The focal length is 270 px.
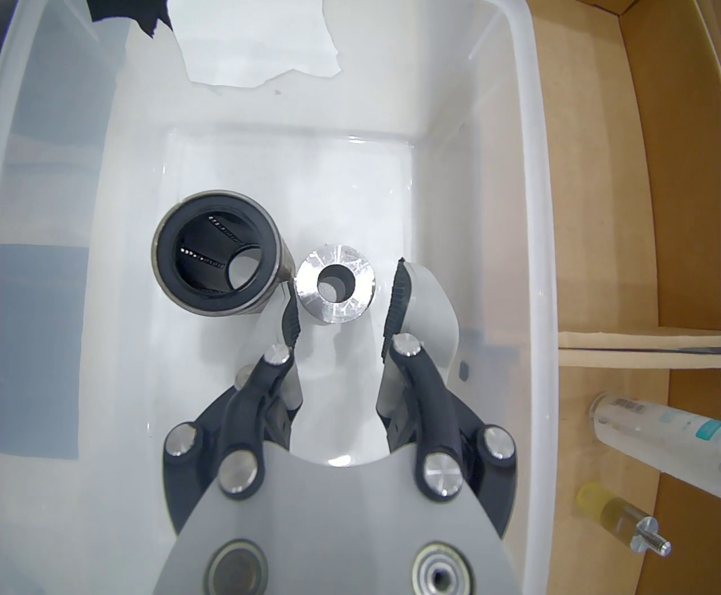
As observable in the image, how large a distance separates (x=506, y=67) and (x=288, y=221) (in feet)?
0.459

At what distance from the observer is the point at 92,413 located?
0.161m

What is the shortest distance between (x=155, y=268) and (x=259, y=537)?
3.91 inches

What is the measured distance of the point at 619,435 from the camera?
16.6cm

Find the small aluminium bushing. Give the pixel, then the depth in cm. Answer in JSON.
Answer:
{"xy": [337, 291], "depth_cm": 14.0}

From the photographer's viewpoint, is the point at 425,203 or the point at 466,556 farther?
the point at 425,203

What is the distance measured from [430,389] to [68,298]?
204 millimetres

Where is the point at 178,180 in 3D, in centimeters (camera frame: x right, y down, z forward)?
(-11.4, -7.2, 17.6)

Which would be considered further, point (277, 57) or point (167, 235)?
point (277, 57)

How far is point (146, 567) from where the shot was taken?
6.31 inches

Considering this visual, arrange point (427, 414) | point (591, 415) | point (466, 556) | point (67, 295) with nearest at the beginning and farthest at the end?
1. point (466, 556)
2. point (427, 414)
3. point (67, 295)
4. point (591, 415)

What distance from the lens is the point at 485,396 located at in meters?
0.114

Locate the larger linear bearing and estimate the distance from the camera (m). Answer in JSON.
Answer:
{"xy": [218, 260], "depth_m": 0.142}

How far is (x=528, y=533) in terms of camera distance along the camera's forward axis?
0.086 meters

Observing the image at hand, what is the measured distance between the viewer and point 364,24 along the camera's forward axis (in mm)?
113

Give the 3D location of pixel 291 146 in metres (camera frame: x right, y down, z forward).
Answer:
(-0.041, -0.099, 0.185)

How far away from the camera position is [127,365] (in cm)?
16.6

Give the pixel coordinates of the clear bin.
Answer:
(530, 225)

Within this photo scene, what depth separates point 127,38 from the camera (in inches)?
4.49

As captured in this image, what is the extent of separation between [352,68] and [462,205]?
0.301 feet
